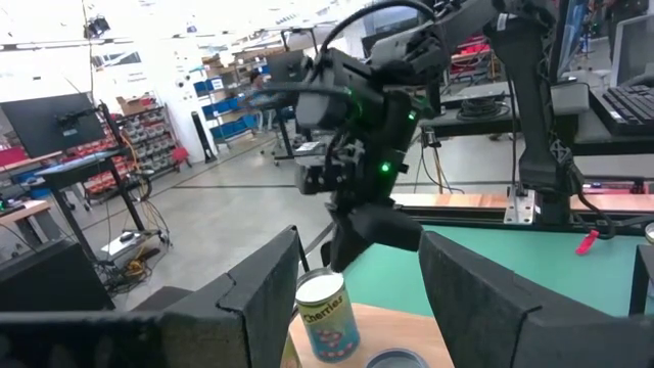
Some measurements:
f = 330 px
The range from the camera to the spot at (x=236, y=45) is 5.88m.
Between the spot at (x=269, y=146) and the spot at (x=420, y=56), the distance is 5.86m.
The distance between the lens and the spot at (x=420, y=56) is 0.32m.
The z-distance from the camera to the spot at (x=16, y=228) is 2.78m.
The estimated depth of the spot at (x=269, y=146) from the camera is 6.03m.
Measured from the camera, the farther of the spot at (x=119, y=153) and the spot at (x=22, y=279) is the spot at (x=119, y=153).
